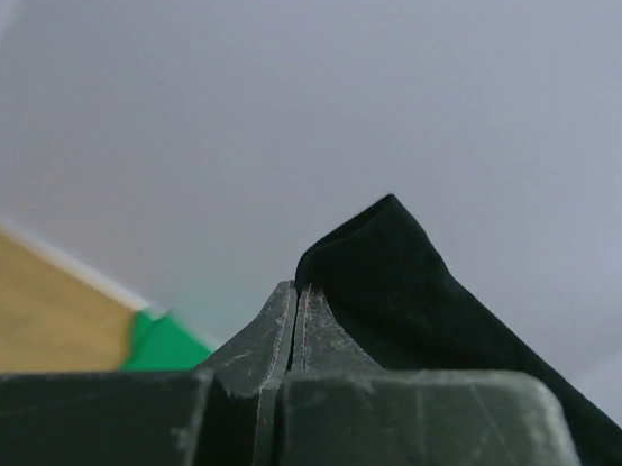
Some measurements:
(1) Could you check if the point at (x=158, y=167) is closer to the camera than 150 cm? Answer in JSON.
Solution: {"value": true}
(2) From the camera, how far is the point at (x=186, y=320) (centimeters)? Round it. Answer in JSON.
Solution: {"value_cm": 83}
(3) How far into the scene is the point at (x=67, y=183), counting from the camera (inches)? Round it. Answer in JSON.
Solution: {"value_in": 27}
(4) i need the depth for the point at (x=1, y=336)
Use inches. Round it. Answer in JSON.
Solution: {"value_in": 23}
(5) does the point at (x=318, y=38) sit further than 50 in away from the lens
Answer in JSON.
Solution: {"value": false}
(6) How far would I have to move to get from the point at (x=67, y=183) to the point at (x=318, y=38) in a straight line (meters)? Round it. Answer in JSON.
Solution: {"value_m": 0.44}
